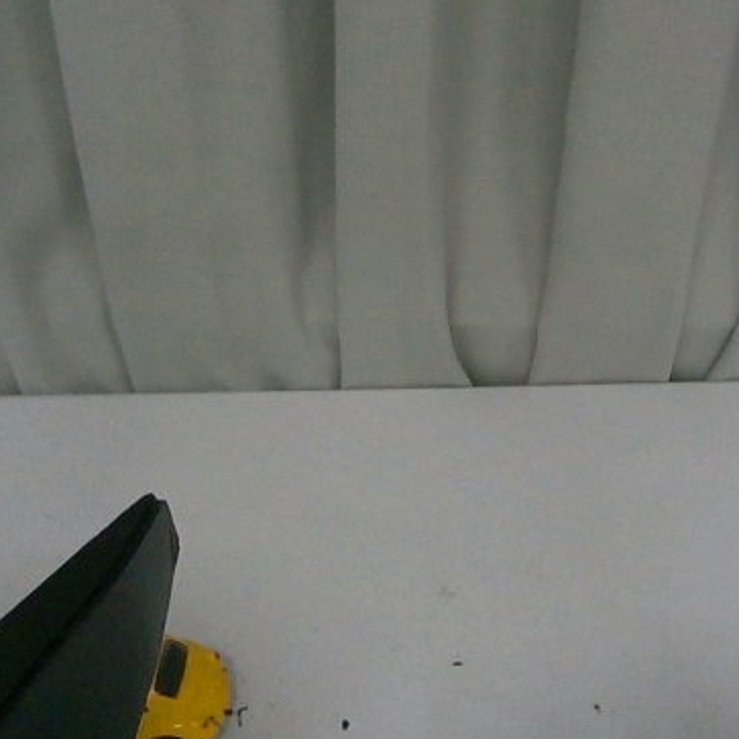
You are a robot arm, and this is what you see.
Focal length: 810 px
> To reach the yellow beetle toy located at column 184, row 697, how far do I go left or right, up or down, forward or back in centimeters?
left: 10 / down: 23 / forward: 13
